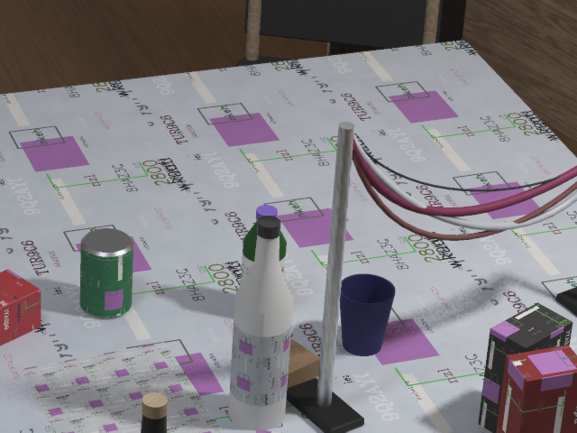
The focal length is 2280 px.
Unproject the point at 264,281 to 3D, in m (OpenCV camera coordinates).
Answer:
(-0.031, 0.084, 2.926)

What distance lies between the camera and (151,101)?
12.480ft

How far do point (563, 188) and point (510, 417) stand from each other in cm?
77.8

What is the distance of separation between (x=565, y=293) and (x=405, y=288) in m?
0.235

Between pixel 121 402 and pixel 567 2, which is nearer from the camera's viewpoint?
pixel 121 402

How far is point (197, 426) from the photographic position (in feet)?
9.929

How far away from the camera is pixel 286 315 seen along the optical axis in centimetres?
294.9

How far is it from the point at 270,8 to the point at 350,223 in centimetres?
147.4

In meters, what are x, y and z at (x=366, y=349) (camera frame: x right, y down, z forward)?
(0.109, 0.186, 3.184)

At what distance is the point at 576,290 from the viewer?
3346mm

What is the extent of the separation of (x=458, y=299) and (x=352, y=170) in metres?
0.392

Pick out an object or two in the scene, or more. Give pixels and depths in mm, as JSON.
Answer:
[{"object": "bottle", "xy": [261, 336], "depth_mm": 2950}, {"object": "can", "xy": [106, 272], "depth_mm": 3190}]

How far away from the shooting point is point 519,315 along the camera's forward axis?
9.906 ft

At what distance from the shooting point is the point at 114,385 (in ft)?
10.153

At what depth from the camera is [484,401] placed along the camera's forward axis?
3.044 meters

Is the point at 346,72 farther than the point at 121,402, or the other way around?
the point at 346,72

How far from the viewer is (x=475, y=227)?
3076 mm

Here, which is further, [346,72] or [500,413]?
[346,72]
